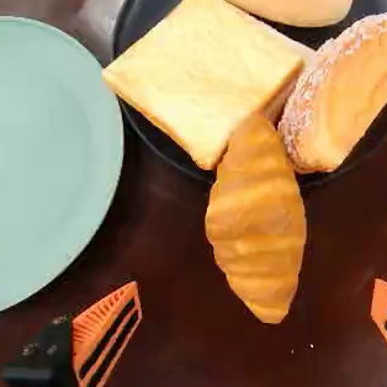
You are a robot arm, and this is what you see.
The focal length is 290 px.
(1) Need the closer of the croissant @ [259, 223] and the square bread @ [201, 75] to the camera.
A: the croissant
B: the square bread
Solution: A: the croissant
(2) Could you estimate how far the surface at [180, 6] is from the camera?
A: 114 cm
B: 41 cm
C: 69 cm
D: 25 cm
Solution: D: 25 cm
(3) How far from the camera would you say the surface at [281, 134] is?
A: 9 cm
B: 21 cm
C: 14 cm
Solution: B: 21 cm
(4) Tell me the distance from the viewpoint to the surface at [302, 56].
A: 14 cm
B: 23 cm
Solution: B: 23 cm
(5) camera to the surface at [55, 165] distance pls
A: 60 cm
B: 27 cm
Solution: B: 27 cm
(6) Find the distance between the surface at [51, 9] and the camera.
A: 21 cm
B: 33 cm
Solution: B: 33 cm
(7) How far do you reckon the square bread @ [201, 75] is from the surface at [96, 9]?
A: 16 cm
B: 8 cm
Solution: A: 16 cm
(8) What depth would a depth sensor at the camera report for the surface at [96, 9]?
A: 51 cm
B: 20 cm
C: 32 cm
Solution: C: 32 cm
